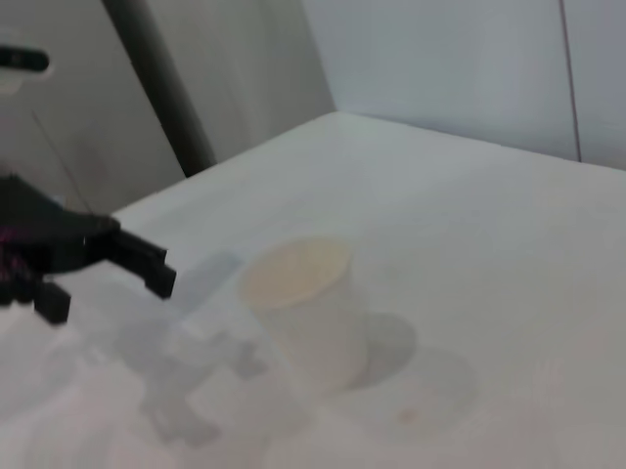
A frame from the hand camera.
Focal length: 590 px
Q: What's the depth of the surface at (454,23) in this frame? Use a full sentence.
A: The distance from the camera to the surface at (454,23) is 0.585 m.
Q: Need to know how much deeper the surface at (197,248) is than the surface at (605,29). Use a full sentence.
A: Seen from the camera, the surface at (197,248) lies further off than the surface at (605,29) by about 0.154 m.
Q: Camera-to-surface at (24,402) range? Use a full sentence.
A: The camera is separated from the surface at (24,402) by 0.451 m.
